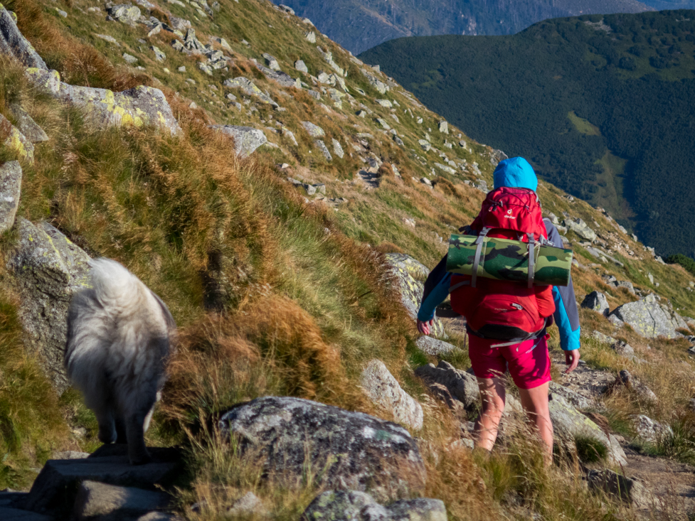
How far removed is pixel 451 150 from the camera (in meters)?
69.3

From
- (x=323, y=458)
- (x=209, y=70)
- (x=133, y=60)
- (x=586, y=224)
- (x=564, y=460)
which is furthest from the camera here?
(x=586, y=224)

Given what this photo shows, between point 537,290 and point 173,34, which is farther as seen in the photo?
point 173,34

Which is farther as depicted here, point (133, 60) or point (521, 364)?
point (133, 60)

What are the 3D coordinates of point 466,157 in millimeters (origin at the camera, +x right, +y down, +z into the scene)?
(17167, -14886, 71638)

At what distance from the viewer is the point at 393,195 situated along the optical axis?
23.2 m

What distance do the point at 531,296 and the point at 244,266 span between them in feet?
11.5

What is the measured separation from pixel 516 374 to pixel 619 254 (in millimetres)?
65559

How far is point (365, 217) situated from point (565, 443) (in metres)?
12.6

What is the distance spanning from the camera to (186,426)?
3.43m

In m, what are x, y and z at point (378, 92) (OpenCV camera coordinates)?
(4.43, -23.69, 69.83)

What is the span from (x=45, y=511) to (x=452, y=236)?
306 centimetres

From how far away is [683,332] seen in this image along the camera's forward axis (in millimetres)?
31259

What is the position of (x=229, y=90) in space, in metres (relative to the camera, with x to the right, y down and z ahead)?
(-5.72, -8.26, 24.19)

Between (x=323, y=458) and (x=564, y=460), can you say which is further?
(x=564, y=460)

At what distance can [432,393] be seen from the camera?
6059 millimetres

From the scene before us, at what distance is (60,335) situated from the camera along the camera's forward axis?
4602mm

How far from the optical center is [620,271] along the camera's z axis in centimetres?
5141

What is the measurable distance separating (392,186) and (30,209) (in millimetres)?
20730

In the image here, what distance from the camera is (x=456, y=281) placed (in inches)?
151

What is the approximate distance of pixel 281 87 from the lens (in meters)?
31.1

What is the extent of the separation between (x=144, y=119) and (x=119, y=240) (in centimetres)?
240

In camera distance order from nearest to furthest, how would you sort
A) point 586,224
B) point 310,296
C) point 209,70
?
point 310,296, point 209,70, point 586,224
